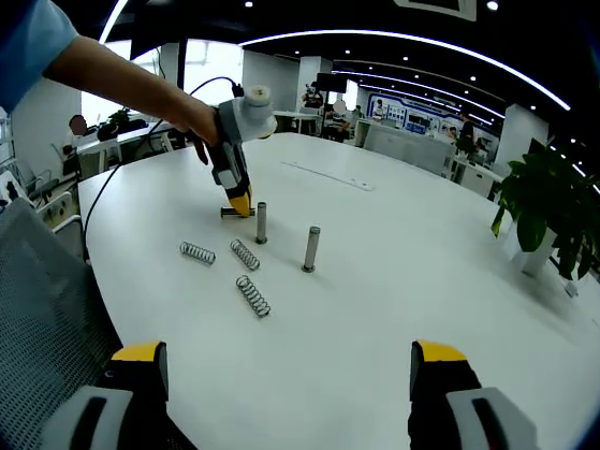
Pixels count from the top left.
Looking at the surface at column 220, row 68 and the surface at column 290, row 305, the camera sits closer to the surface at column 290, row 305.
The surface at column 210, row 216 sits 36 cm from the camera.
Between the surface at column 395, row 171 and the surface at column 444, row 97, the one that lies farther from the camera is the surface at column 444, row 97.
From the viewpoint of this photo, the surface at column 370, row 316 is 22 cm away.
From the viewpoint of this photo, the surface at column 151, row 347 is 8 cm away.
